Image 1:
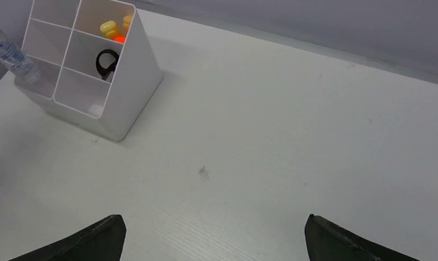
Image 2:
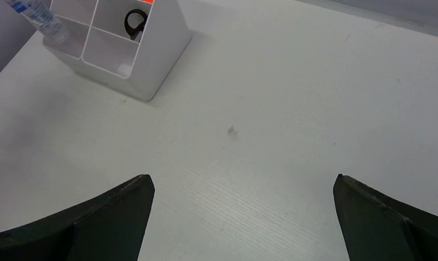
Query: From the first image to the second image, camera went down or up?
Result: Down
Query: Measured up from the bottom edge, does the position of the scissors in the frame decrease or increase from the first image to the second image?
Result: Increase
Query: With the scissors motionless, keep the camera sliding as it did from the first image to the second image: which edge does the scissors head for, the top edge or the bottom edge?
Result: The top edge
